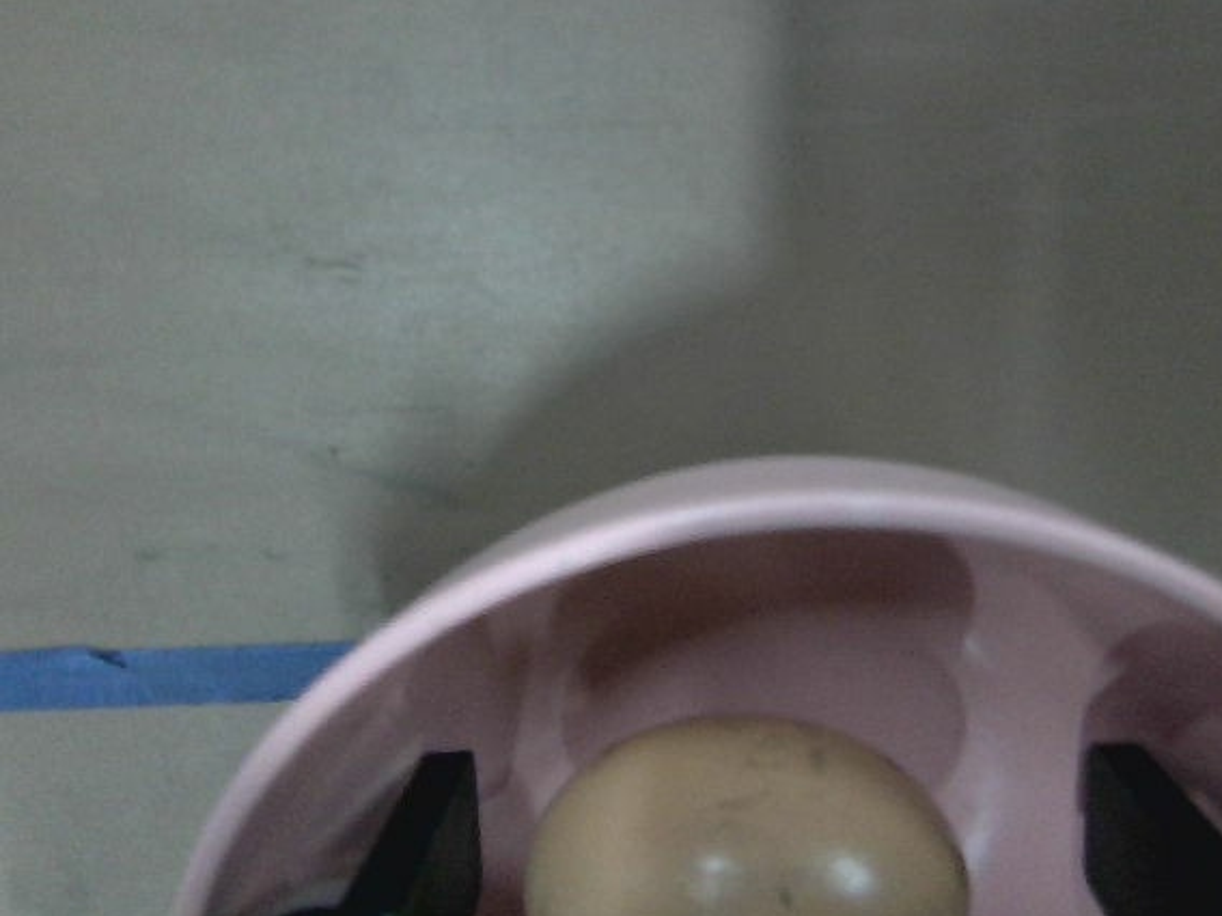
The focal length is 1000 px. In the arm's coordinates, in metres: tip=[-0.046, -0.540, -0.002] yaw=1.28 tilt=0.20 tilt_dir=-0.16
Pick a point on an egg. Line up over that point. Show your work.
Egg: at (744, 820)
Going straight down, the gripper lands at: (772, 769)
Offset right in the picture ~ -0.007 m
Offset up in the picture ~ 0.020 m, ignoring height (the point only appears below the landing spot because of the viewpoint)
Picture right, in the arm's axes = (cos(yaw), sin(yaw)) = (cos(1.28), sin(1.28)) = (0.287, 0.958)
Picture up, in the arm's axes = (-sin(yaw), cos(yaw)) = (-0.958, 0.287)
Move = offset right * picture right + offset up * picture up = -0.007 * (0.287, 0.958) + 0.020 * (-0.958, 0.287) = (-0.021, -0.001) m
Goal = tip + move = (-0.046, -0.540) + (-0.021, -0.001) = (-0.067, -0.541) m
Distance to move = sqrt((-0.021)**2 + (-0.001)**2) = 0.021 m
Already lined up (within 0.02 m)? 0.021 >= 0.02, so no
